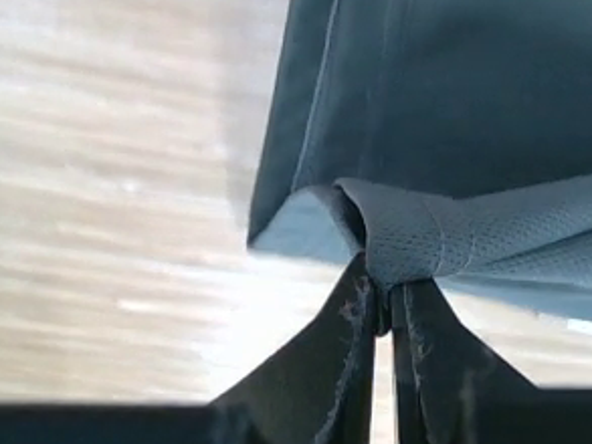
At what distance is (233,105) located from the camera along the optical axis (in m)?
0.246

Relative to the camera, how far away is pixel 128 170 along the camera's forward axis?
0.261 m

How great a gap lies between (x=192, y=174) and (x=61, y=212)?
0.046 m

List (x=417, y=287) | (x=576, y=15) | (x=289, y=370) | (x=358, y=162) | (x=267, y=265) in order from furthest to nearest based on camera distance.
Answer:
1. (x=267, y=265)
2. (x=358, y=162)
3. (x=576, y=15)
4. (x=417, y=287)
5. (x=289, y=370)

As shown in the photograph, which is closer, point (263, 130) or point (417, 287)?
point (417, 287)

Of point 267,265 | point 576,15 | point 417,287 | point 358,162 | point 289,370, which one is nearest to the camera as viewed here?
point 289,370

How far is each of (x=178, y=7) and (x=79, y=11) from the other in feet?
0.090

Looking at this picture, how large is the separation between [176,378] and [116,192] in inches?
3.44

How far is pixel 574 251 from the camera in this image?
0.816 ft

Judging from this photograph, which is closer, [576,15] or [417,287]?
[417,287]

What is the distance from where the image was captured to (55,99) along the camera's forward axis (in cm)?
24.6

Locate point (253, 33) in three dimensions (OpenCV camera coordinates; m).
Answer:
(-0.012, -0.055, 0.231)

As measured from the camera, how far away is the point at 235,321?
0.983 feet

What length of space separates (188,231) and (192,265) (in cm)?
1.5

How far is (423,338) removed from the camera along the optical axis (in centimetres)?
10.0

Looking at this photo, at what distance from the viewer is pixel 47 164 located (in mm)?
260

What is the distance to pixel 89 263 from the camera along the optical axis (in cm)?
28.4

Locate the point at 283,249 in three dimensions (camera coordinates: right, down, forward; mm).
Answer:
(-4, 9, 278)

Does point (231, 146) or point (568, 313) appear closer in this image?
point (231, 146)

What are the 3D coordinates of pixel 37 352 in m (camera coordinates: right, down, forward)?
(-0.094, 0.047, 0.309)

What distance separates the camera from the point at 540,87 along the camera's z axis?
233mm

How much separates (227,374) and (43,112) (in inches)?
4.88

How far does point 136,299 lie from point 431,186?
11.5cm
